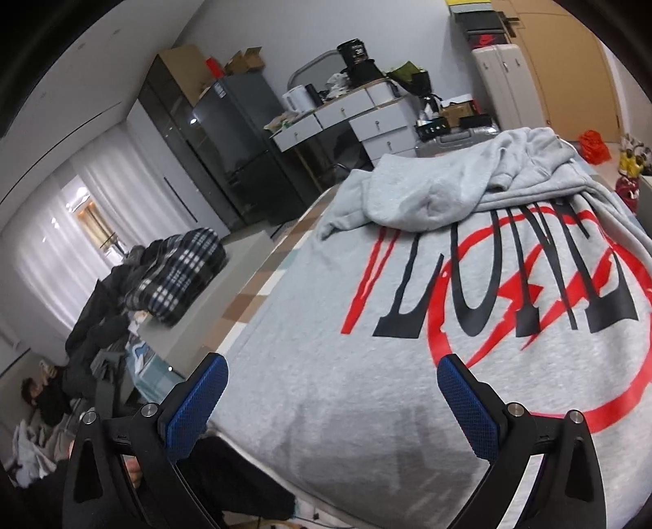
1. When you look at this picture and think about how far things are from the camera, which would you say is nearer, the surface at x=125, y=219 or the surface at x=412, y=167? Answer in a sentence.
The surface at x=412, y=167 is closest.
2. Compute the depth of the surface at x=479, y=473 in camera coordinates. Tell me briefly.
Depth: 10 centimeters.
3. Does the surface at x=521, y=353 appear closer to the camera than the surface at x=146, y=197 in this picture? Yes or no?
Yes
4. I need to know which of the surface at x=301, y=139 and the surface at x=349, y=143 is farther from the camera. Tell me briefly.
the surface at x=349, y=143
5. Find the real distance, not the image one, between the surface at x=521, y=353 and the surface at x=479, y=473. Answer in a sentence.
It comes to 9 centimeters.
